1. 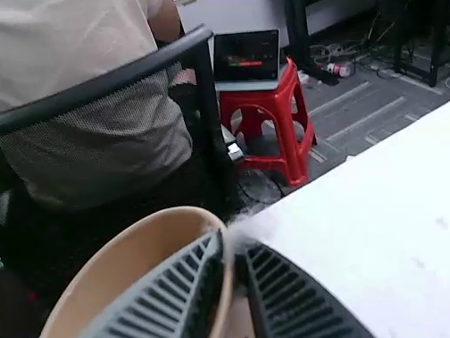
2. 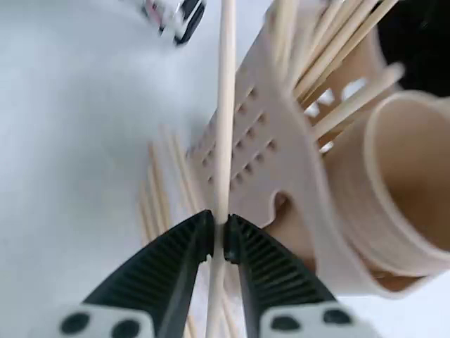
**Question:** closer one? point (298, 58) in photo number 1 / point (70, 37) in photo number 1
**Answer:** Comparing point (298, 58) in photo number 1 and point (70, 37) in photo number 1, the smaller distance from the camera belongs to point (70, 37) in photo number 1.

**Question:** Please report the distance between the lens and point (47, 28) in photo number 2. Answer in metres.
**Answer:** The distance from the camera to point (47, 28) in photo number 2 is 0.30 metres.

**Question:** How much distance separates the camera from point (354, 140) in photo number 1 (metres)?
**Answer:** Point (354, 140) in photo number 1 appears at a camera distance of 1.60 metres.

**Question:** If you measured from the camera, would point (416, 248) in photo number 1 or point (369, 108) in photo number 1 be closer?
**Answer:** In the comparison between point (416, 248) in photo number 1 and point (369, 108) in photo number 1, the closer to the camera is point (416, 248) in photo number 1.

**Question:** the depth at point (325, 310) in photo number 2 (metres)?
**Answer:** The scene depth at point (325, 310) in photo number 2 is 0.08 metres.

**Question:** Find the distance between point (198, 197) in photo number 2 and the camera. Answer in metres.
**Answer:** The estimated depth of point (198, 197) in photo number 2 from the camera is 0.29 metres.

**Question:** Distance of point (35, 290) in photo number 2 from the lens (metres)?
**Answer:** The z-distance from the camera to point (35, 290) in photo number 2 is 0.22 metres.

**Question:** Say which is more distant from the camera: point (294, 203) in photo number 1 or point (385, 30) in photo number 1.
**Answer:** In terms of distance to the camera, between point (294, 203) in photo number 1 and point (385, 30) in photo number 1 the larger belongs to point (385, 30) in photo number 1.

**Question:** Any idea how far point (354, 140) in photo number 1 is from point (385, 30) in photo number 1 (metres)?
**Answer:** The segment joining point (354, 140) in photo number 1 and point (385, 30) in photo number 1 has a length of 0.79 metres.

